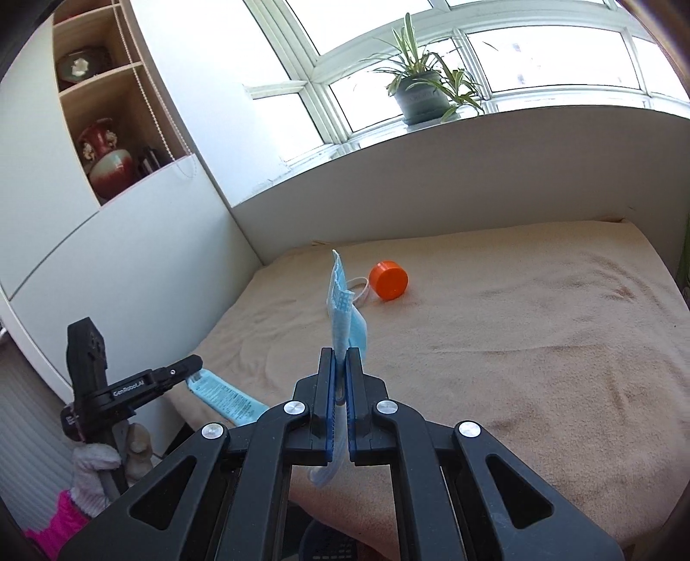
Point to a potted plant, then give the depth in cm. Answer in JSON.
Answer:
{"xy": [421, 95], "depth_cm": 47.3}

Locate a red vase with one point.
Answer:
(108, 164)

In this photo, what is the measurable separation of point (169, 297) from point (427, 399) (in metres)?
0.59

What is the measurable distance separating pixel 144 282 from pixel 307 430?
60.1 centimetres

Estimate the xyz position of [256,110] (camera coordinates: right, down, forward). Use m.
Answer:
(-0.284, -0.605, 0.736)

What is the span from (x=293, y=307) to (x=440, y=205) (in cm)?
30.5

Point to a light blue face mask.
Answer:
(343, 311)

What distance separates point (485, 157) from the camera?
1.082 feet

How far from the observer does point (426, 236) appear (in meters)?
0.46

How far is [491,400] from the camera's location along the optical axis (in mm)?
172

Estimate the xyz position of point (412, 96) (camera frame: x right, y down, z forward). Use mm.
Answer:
(170, -438, 480)

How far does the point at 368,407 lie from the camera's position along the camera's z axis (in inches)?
3.15

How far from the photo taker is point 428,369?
228mm

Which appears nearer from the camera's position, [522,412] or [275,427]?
[275,427]

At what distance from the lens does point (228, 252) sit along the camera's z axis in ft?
2.23

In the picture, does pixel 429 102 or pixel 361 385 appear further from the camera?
pixel 429 102

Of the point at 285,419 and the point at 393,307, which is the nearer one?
the point at 285,419

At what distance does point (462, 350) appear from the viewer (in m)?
0.23

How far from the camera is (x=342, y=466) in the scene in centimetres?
18.3

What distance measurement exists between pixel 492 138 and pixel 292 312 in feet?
1.40
